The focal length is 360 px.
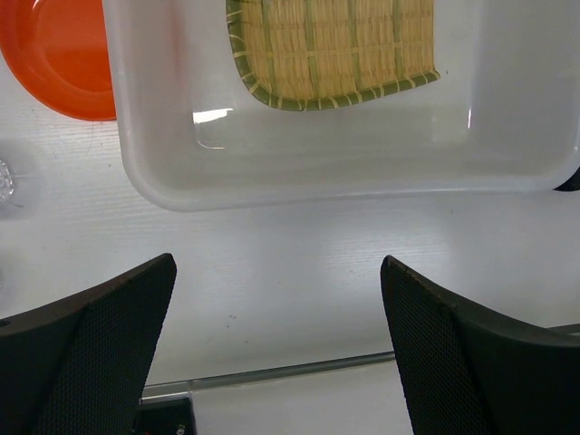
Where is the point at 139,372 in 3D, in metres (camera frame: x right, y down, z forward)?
(-0.049, 0.049, 0.114)

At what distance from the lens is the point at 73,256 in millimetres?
394

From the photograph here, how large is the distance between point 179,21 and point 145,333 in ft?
1.096

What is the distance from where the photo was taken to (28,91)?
0.336 m

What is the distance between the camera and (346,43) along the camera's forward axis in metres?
0.366

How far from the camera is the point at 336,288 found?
17.93 inches

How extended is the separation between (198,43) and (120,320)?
33.3 cm

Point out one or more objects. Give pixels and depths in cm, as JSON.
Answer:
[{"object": "tan woven tray", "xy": [335, 45], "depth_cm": 36.6}]

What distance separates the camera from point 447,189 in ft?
1.012

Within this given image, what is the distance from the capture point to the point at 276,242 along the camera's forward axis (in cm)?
42.7

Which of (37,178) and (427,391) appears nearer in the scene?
(427,391)

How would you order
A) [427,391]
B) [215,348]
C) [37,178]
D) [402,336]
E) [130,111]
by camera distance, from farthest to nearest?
[215,348] → [37,178] → [130,111] → [402,336] → [427,391]

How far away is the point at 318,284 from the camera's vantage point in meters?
0.450

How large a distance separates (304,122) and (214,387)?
0.352 meters

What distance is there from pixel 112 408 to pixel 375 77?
0.363 m

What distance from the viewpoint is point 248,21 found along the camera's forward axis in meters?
0.341

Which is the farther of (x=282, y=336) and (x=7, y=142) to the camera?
(x=282, y=336)

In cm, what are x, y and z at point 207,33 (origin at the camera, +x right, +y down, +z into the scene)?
(-8.3, -18.9, 35.6)
